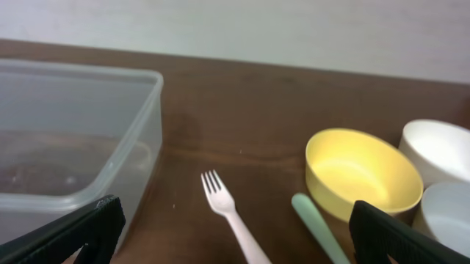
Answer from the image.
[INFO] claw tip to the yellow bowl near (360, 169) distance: 27.7 cm
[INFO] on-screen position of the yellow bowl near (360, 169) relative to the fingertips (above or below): above
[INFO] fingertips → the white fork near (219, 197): 17.4 cm
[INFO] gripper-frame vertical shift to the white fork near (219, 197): down: 10.6 cm
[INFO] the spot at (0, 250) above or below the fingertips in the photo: below
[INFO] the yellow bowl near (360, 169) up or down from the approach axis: down
